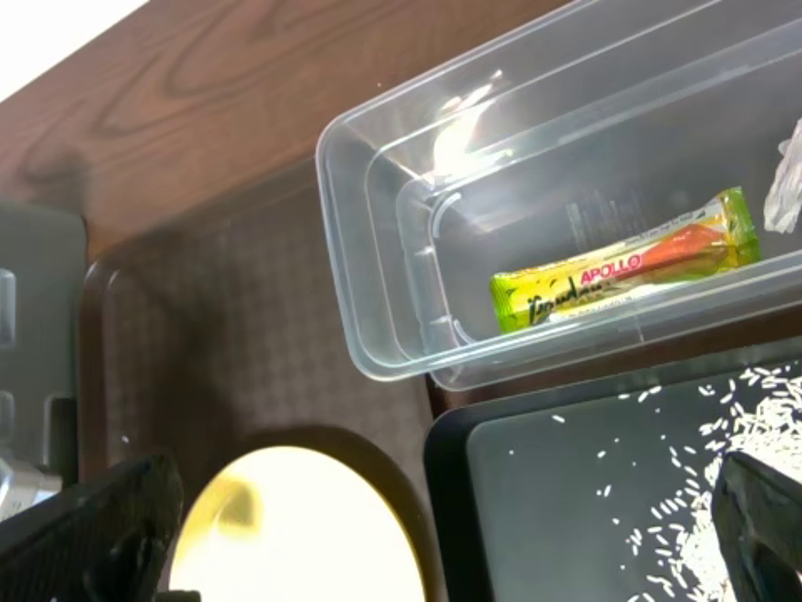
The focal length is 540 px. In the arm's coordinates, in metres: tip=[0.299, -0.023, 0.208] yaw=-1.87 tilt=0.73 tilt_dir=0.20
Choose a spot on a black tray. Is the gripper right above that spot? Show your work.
Black tray: pixel (538, 549)
Where the gripper would land: (598, 437)
Gap right in the picture ≈ -0.034 m
Gap up in the picture ≈ -0.060 m
Picture right, in the arm's axes = (cos(yaw), sin(yaw)) = (cos(-1.87), sin(-1.87)) = (-0.295, -0.956)
Picture up, in the arm's axes = (-sin(yaw), cos(yaw)) = (0.956, -0.295)
Move = gap right × picture right + gap up × picture up = -0.034 × (-0.295, -0.956) + (-0.060) × (0.956, -0.295) = (-0.047, 0.050) m
Target = tip + move = (0.299, -0.023) + (-0.047, 0.050) = (0.252, 0.027) m
Distance to move = √((-0.047)² + 0.050²) = 0.069 m
Lined up (within 0.02 m)? 0.069 ≥ 0.02, so no
